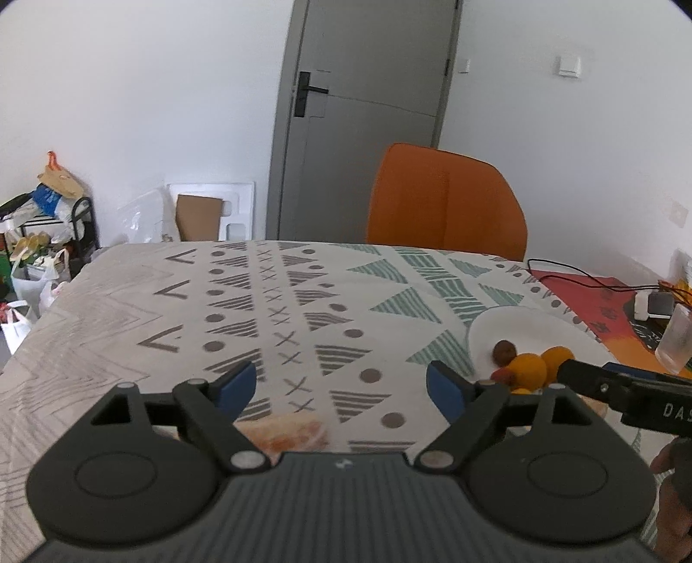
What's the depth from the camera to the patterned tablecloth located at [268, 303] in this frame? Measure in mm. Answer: 329 millimeters
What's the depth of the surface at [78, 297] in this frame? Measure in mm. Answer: 280 millimeters
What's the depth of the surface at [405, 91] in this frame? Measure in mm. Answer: 1446 millimeters
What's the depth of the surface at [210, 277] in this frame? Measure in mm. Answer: 359 millimeters
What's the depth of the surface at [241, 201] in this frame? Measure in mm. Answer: 1552 millimeters
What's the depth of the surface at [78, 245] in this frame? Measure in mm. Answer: 1221 millimeters
